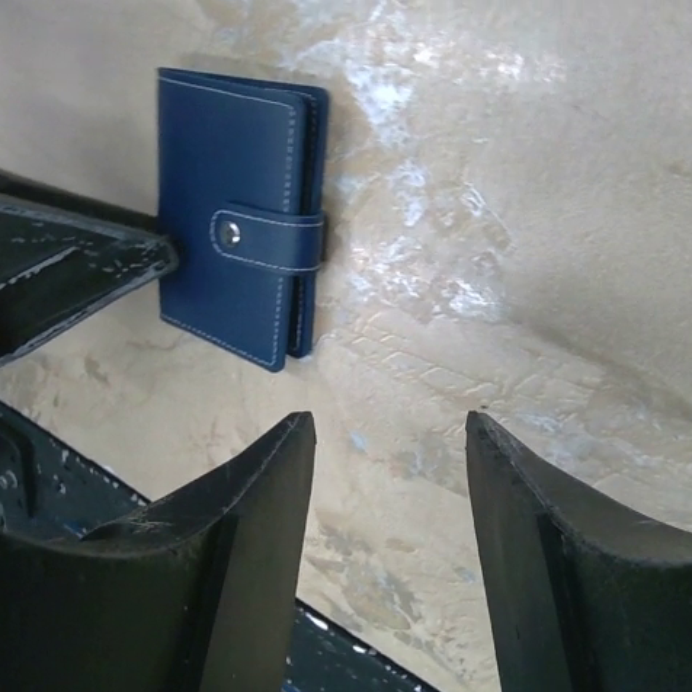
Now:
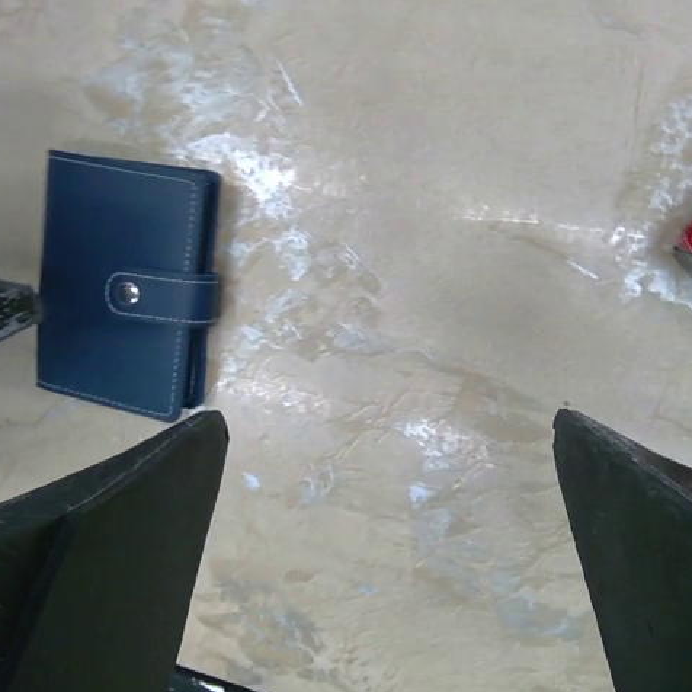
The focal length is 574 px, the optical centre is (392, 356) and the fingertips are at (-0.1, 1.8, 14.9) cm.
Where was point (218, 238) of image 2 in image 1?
[327, 170]
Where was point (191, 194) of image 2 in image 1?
[289, 120]
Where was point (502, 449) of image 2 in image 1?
[648, 464]
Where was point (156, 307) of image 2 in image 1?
[257, 250]
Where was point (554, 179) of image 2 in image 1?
out of view
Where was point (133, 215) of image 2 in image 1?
[233, 145]
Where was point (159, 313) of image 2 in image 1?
[259, 257]
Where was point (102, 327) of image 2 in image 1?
[210, 267]
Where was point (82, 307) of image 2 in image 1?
[192, 245]
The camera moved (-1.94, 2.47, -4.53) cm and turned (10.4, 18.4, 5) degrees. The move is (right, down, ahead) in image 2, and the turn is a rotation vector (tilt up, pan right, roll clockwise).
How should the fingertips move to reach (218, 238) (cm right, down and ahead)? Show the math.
Match in image 1: (327, 170)
Lens distortion: small
With the camera's turn undone = (327, 170) rotated by (-10.4, -18.4, -5) degrees = (120, 283)
Shift in x = 120 - 218 = -98 px
Pixels from centre = 120 - 392 = -272 px
Depth = (focal length * move right - pixels from centre * move ahead) / shift = (574 * (-1.94) - (-272) * (-4.53)) / (-98) = (-1113.56 - 1232.16) / (-98) = -2345.72 / (-98) = 23.9 cm
Right of the camera = (x - centre x) * depth / focal length = (218 - 392) * 23.9 / 574 = -7.2 cm
Down from the camera = (y - centre y) * depth / focal length = (238 - 356) * 23.9 / 574 = -4.9 cm
From the fingertips = (right, down, depth) - fingertips = (-7.2, -4.9, 23.9) - (-0.1, 1.8, 14.9) = (-7.1, -6.7, 9.0) cm
Is that point where the fingertips would close? no
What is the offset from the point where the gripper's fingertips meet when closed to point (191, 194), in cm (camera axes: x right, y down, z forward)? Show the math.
Match in image 1: (289, 120)
Lens distortion: small
With the camera's turn undone = (289, 120) rotated by (-10.4, -18.4, -5) degrees = (74, 233)
Shift in x = 74 - 191 = -117 px
Pixels from centre = 74 - 392 = -318 px
Depth = (focal length * move right - pixels from centre * move ahead) / shift = (574 * (-1.94) - (-318) * (-4.53)) / (-117) = (-1113.56 - 1440.54) / (-117) = -2554.1 / (-117) = 21.8 cm
Right of the camera = (x - centre x) * depth / focal length = (191 - 392) * 21.8 / 574 = -7.6 cm
Down from the camera = (y - centre y) * depth / focal length = (194 - 356) * 21.8 / 574 = -6.2 cm
From the fingertips = (right, down, depth) - fingertips = (-7.6, -6.2, 21.8) - (-0.1, 1.8, 14.9) = (-7.5, -8.0, 6.9) cm
Is that point where the fingertips would close? no
